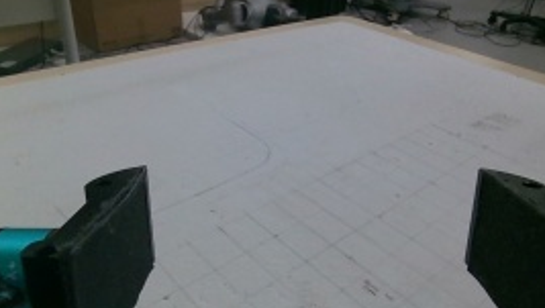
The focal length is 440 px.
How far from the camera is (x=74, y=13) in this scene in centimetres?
227.1

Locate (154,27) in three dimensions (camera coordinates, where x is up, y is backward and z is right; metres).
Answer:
(0.687, -2.435, -0.646)

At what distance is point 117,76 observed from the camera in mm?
413

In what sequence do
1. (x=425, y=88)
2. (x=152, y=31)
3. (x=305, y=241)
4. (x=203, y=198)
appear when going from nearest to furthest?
(x=305, y=241)
(x=203, y=198)
(x=425, y=88)
(x=152, y=31)

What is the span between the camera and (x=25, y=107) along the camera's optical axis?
0.350 m

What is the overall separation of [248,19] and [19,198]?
237.6 centimetres

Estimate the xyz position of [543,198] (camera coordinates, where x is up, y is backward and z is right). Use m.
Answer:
(-0.009, -0.085, 0.052)

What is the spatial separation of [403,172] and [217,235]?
140 mm

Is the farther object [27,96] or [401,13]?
[401,13]

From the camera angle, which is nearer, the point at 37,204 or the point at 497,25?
the point at 37,204

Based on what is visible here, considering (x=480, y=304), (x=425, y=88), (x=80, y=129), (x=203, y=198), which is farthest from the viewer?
(x=425, y=88)

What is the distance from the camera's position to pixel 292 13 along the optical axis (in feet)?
8.327

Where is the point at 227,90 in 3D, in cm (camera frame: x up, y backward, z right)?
(5.7, -40.2, -4.1)

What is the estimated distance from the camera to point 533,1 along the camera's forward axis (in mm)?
3265

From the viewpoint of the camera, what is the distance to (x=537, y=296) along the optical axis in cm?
7.8

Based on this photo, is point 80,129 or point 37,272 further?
point 80,129

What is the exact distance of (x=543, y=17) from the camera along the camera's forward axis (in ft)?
10.559

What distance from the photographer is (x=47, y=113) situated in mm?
343

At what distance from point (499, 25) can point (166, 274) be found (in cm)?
363.4

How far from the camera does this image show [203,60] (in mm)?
467

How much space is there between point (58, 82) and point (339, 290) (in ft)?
1.037

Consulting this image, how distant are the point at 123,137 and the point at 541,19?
353.4cm

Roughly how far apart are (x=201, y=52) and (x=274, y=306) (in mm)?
350
